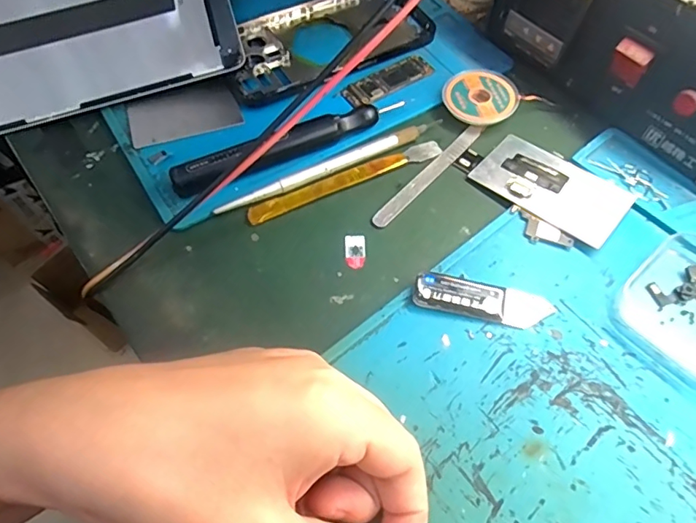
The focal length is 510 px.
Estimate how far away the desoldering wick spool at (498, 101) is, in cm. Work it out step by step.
Opposite edges: (441, 100), (544, 100)
Real size across the view ~ 6.4 cm
Apparent size = 544 - 441 = 103 px
Distance = focal length * real size / apparent size = 510 * 6.4 / 103 = 31.7 cm
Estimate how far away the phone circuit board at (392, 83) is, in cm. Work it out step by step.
Opposite edges: (346, 100), (426, 60)
Real size across the view ~ 5.8 cm
Apparent size = sqrt((426 - 346)**2 + (100 - 60)**2) = 89 px
Distance = focal length * real size / apparent size = 510 * 5.8 / 89 = 33.2 cm
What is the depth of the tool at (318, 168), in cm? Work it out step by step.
Opposite edges: (214, 214), (442, 121)
Real size across the view ~ 14.2 cm
Apparent size = sqrt((442 - 214)**2 + (214 - 121)**2) = 246 px
Distance = focal length * real size / apparent size = 510 * 14.2 / 246 = 29.4 cm
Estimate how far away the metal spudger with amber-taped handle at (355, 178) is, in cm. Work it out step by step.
Opposite edges: (247, 217), (437, 146)
Real size across the view ~ 11.6 cm
Apparent size = sqrt((437 - 247)**2 + (217 - 146)**2) = 203 px
Distance = focal length * real size / apparent size = 510 * 11.6 / 203 = 29.1 cm
